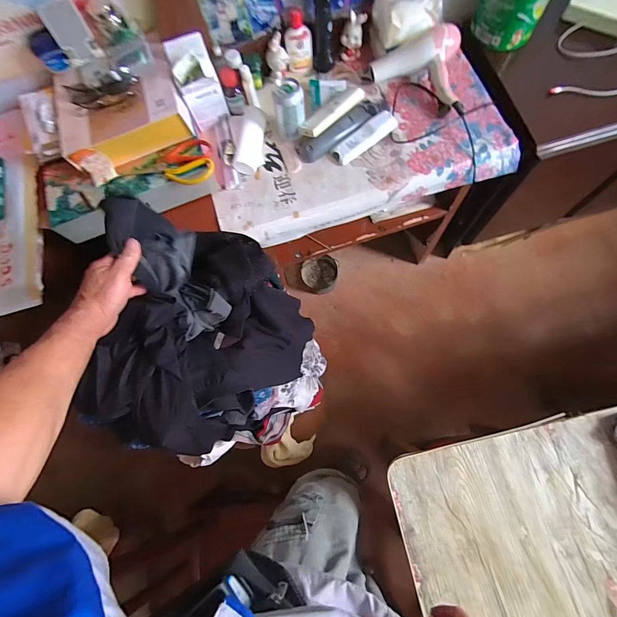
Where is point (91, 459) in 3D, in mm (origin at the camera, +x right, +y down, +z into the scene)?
(-751, 522, 1172)

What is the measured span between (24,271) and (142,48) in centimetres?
52.9

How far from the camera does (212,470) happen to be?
1405mm

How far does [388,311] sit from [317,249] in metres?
0.48

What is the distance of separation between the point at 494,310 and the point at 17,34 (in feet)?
5.47

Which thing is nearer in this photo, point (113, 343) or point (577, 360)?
point (113, 343)

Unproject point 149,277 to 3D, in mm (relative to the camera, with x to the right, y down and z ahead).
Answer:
(-242, -47, 517)

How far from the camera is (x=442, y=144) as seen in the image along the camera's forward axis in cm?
76.5

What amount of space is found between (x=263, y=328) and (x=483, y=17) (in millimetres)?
940

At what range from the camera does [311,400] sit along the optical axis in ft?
2.96

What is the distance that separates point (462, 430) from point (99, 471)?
1252 mm

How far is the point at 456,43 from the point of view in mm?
775

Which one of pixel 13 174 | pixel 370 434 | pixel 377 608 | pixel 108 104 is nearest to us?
pixel 377 608

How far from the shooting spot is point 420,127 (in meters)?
0.78

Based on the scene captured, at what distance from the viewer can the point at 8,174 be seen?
0.76m

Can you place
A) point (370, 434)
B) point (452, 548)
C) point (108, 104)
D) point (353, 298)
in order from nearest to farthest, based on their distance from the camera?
point (452, 548) → point (108, 104) → point (370, 434) → point (353, 298)

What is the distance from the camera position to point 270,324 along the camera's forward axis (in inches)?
28.29

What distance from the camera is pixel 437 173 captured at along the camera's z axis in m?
0.75

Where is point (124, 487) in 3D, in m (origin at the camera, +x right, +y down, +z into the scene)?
(-0.667, 0.651, 1.232)

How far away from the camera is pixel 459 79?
0.82 metres

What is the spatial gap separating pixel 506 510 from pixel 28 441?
713mm

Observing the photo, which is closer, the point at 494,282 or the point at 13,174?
the point at 13,174
